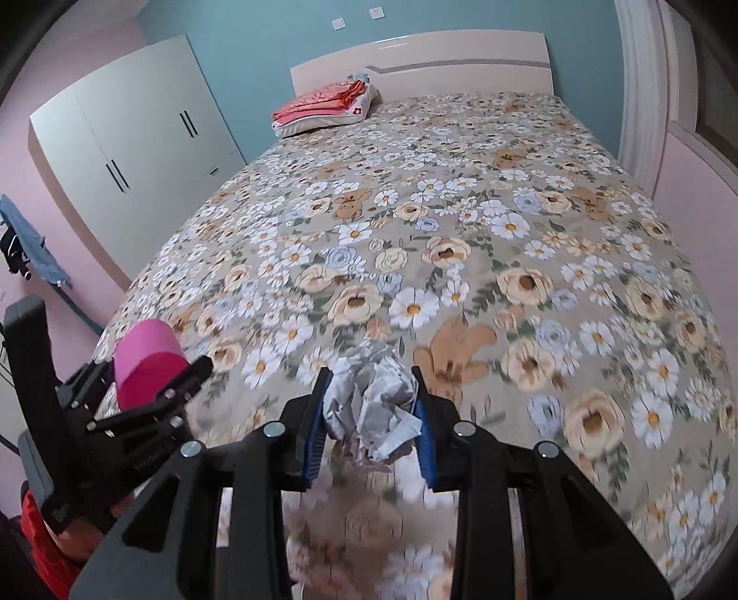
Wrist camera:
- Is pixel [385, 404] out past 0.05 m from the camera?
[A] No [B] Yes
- B
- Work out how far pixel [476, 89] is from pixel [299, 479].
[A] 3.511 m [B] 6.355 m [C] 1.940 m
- C
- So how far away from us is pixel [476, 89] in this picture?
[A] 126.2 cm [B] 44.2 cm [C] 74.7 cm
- A
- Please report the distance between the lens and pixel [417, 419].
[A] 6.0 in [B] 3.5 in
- B
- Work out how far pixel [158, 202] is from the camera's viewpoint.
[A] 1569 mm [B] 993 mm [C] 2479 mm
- A
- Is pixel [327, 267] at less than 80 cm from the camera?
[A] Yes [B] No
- A
